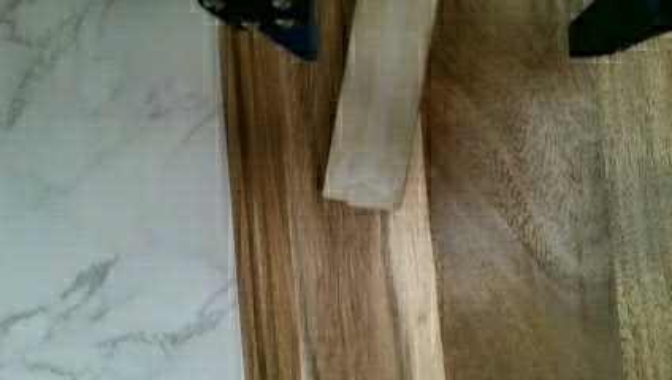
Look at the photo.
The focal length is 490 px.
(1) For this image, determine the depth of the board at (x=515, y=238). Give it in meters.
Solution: Approximately 0.209 meters.
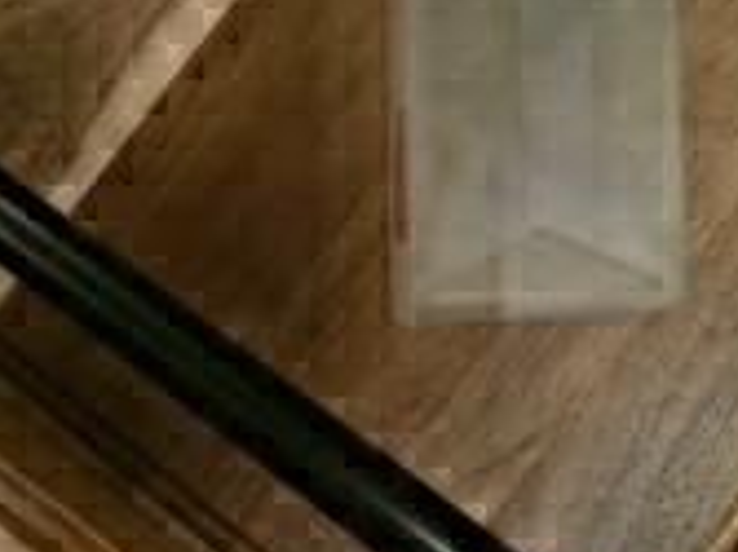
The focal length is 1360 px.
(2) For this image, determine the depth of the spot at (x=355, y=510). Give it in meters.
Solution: Approximately 0.339 meters.
